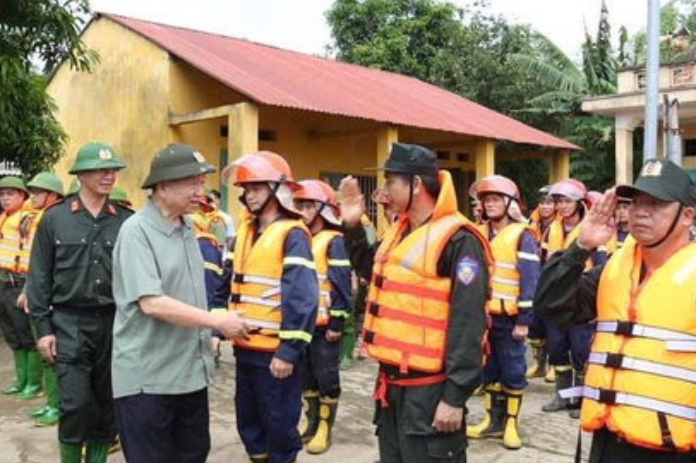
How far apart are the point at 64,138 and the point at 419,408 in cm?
864

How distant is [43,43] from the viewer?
8964 millimetres

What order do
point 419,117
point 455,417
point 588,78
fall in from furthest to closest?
point 588,78 → point 419,117 → point 455,417

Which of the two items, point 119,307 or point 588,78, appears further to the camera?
point 588,78

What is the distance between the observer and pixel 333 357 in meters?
5.83

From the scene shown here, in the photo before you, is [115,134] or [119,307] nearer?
[119,307]

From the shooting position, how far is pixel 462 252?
3355mm

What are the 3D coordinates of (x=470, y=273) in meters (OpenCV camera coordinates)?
(0.53, 0.18, 3.31)

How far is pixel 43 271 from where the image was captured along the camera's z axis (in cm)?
436

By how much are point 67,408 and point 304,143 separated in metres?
11.1

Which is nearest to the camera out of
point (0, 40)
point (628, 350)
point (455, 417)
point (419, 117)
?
point (628, 350)

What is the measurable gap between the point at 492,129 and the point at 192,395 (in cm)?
1384

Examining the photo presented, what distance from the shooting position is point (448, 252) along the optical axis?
338 centimetres

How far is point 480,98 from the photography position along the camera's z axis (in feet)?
76.3

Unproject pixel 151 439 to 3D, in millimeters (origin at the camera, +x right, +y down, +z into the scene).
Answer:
(-928, 982, 3506)

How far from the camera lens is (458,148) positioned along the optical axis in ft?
58.3

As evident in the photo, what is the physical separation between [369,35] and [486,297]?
925 inches

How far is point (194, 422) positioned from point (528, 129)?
52.5 feet

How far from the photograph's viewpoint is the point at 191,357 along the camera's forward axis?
11.8 feet

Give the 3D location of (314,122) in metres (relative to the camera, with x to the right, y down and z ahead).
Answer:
(-0.67, -2.15, 14.66)

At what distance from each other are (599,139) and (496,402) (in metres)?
18.1

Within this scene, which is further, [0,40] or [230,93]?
[230,93]

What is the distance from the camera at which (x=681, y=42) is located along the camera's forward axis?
2085cm
